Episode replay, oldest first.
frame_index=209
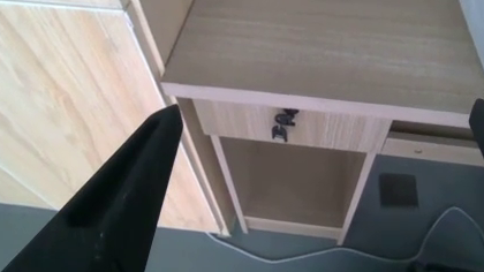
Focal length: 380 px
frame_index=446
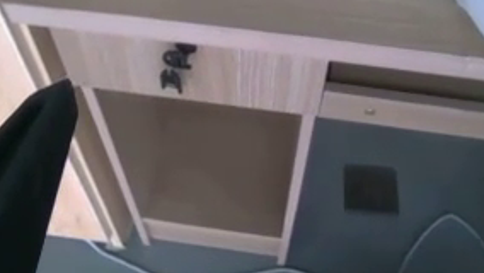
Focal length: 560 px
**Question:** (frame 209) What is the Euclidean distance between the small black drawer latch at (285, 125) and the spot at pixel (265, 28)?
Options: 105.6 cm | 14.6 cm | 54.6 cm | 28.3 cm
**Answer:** 14.6 cm

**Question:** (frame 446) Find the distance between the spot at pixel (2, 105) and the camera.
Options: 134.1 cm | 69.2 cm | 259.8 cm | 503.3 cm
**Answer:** 69.2 cm

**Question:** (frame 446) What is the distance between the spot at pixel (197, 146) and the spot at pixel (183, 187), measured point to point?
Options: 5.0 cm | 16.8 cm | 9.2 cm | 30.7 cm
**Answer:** 9.2 cm

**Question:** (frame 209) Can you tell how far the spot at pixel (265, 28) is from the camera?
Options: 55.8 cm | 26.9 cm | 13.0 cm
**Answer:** 55.8 cm

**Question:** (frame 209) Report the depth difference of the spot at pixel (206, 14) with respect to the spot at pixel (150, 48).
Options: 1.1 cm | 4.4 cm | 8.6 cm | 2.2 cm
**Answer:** 8.6 cm

